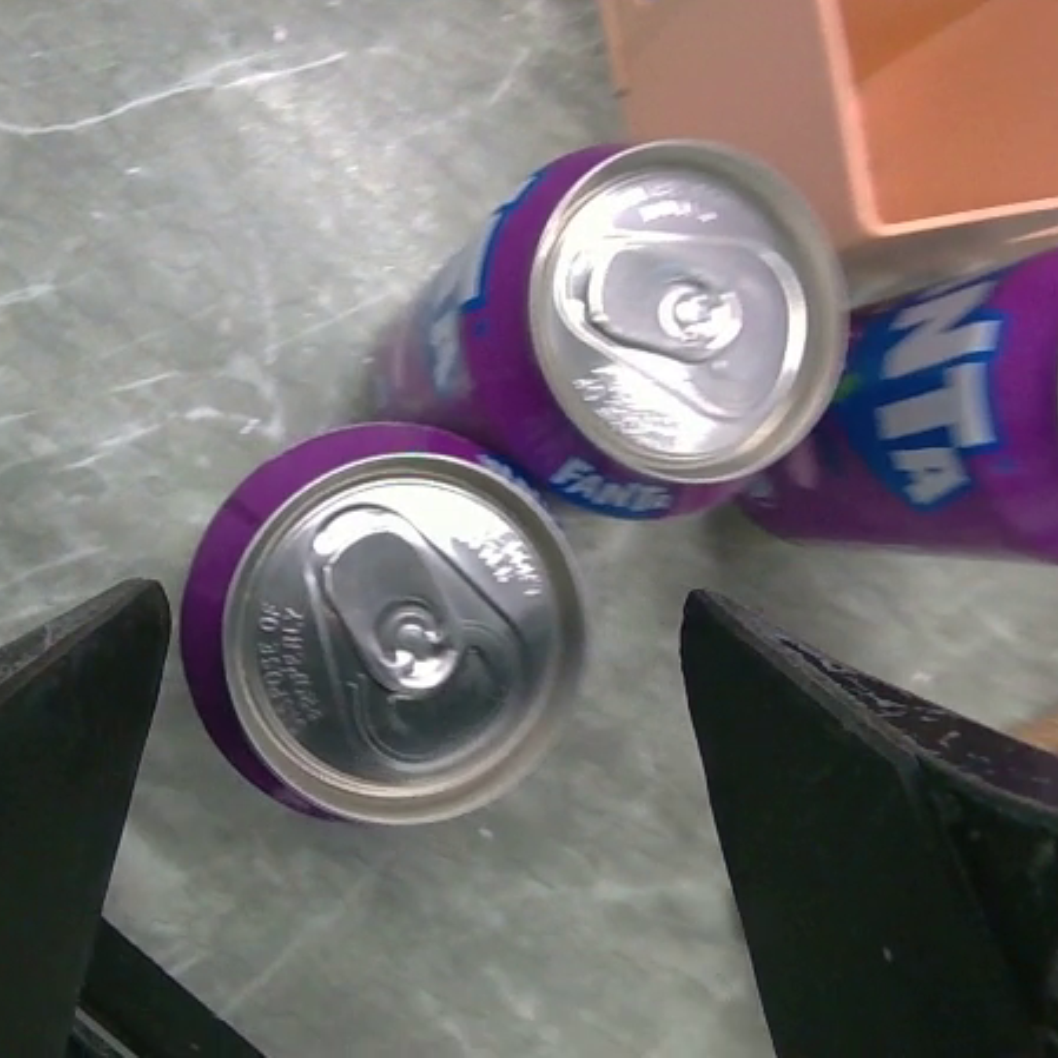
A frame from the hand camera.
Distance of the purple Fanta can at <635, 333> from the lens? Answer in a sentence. The photo places the purple Fanta can at <635, 333> at a depth of 5.6 inches.
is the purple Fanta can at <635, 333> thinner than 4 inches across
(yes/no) yes
